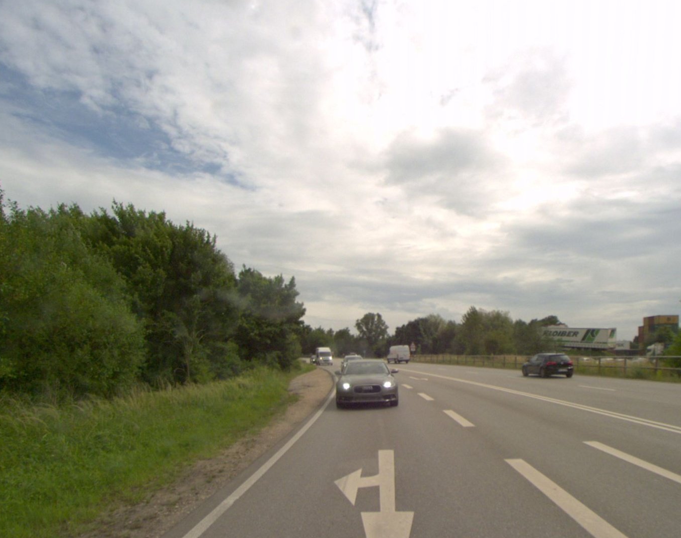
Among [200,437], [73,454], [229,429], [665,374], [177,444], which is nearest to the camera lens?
[73,454]

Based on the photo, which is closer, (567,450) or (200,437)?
(567,450)

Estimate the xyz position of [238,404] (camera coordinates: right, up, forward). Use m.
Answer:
(-3.29, -4.45, 14.93)

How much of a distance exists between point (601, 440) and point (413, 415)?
5.17 metres

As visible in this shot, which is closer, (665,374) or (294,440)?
(294,440)

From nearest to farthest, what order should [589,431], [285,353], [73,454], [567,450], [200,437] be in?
[567,450], [73,454], [589,431], [200,437], [285,353]

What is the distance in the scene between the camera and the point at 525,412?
11.2m

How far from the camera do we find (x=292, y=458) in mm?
7287

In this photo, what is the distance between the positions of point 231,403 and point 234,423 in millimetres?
4444

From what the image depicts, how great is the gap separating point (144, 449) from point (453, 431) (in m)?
6.03

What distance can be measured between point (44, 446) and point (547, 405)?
1213 centimetres

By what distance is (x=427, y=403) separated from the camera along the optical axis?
14268 mm

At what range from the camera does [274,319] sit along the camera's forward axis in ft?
140

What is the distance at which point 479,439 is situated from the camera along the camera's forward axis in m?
7.96

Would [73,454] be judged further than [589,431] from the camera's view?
No

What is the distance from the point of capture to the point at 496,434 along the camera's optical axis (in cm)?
843

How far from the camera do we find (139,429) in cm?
919

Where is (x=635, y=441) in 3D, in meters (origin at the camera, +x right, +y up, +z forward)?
(5.23, -2.97, 7.12)

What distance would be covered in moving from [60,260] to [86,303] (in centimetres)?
125

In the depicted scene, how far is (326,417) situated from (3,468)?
7.67 metres

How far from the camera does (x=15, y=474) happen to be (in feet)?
20.4

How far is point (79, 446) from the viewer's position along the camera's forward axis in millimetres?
7604

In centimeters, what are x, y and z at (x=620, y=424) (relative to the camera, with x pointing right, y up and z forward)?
(609, -328, 884)
